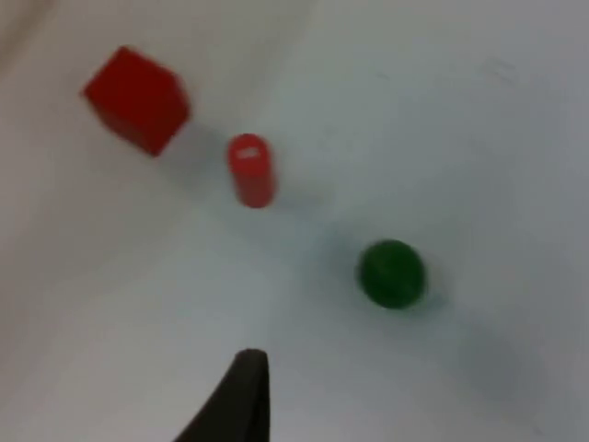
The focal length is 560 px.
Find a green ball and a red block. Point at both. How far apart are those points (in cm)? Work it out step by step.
Green ball: pixel (391, 269), depth ≈ 35.2 cm
Red block: pixel (138, 97), depth ≈ 38.0 cm
Gap in the image plane ≈ 20.2 cm
Depth gap = 38.0 − 35.2 = 2.8 cm
Straight-line distance = √(gap in the image plane² + depth gap²) = √(20.2² + 2.8²) = 20.4 cm
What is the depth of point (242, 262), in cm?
39.2
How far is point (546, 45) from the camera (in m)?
0.45
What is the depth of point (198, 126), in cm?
42.9
